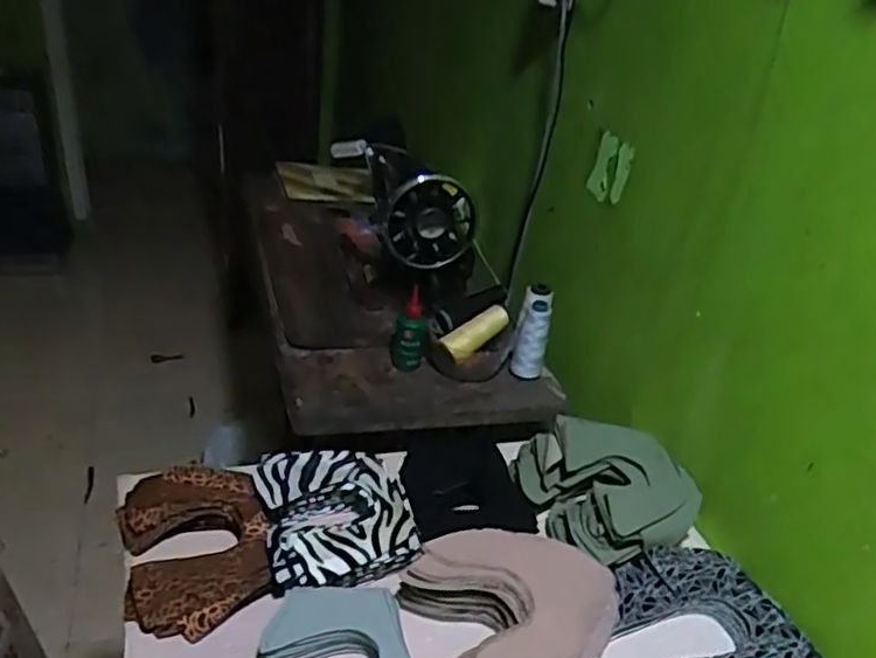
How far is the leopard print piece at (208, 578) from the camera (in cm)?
70.7
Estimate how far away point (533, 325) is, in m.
1.036
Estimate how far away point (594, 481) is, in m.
0.786
